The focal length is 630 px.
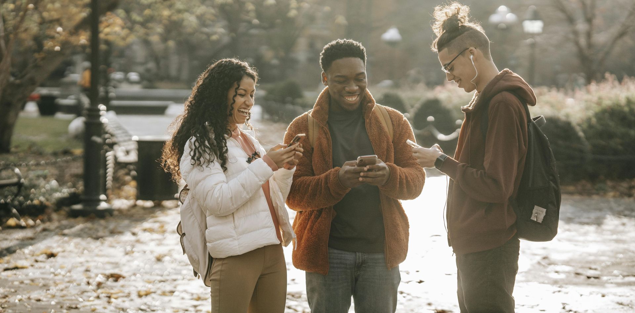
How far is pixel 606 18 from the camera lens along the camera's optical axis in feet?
118

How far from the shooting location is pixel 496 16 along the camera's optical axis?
23953 mm

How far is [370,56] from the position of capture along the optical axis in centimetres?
5181

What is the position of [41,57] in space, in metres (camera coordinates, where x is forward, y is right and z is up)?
(12.06, -5.32, 1.90)

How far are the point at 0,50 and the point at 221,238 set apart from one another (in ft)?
27.7

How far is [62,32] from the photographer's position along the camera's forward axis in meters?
12.8

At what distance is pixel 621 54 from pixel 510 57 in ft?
24.1

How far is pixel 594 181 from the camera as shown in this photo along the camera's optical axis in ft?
42.1

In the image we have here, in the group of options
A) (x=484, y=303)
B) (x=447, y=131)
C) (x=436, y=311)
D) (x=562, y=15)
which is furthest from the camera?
(x=562, y=15)

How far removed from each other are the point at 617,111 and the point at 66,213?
10774 millimetres

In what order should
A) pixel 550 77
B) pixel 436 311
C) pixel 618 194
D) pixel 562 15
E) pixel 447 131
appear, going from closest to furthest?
pixel 436 311, pixel 618 194, pixel 447 131, pixel 562 15, pixel 550 77

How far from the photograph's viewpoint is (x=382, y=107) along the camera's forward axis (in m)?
3.43

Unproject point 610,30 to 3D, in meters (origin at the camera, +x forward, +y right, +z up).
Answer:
(31.05, 14.51, 6.23)

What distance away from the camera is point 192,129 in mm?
3092

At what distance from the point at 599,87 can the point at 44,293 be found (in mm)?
14992

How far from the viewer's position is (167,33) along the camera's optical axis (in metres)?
45.0

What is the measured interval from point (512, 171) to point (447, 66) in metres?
0.64

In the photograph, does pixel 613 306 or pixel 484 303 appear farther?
pixel 613 306

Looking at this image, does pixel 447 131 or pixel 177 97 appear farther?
pixel 177 97

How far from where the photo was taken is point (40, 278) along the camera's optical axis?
607cm

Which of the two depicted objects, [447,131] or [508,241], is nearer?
[508,241]

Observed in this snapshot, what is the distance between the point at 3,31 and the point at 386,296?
8405 mm

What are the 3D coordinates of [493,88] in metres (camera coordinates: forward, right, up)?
(3.04, 0.85, 0.33)
